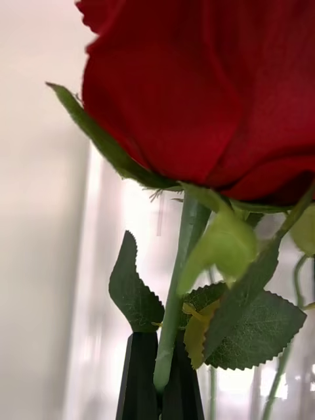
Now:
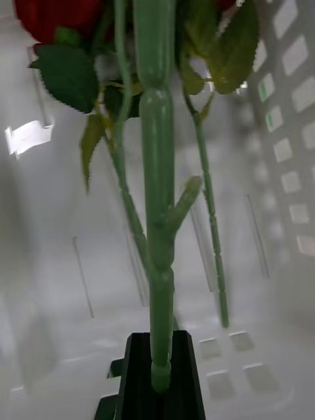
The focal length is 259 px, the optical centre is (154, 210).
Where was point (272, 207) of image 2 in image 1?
out of view
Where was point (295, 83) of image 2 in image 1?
out of view
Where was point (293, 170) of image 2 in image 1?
out of view
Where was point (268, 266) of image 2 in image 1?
out of view
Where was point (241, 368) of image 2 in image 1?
out of view
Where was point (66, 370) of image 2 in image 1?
out of view
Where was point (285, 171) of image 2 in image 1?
out of view
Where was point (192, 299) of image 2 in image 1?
out of view
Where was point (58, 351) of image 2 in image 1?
out of view
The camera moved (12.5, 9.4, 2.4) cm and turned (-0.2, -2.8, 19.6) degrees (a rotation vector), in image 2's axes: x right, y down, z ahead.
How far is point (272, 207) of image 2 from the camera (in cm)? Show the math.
Match in image 1: out of view, so can't triangulate
Estimated depth ≈ 21.8 cm
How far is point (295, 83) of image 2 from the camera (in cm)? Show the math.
Match in image 1: out of view, so can't triangulate
Estimated depth ≈ 16.6 cm
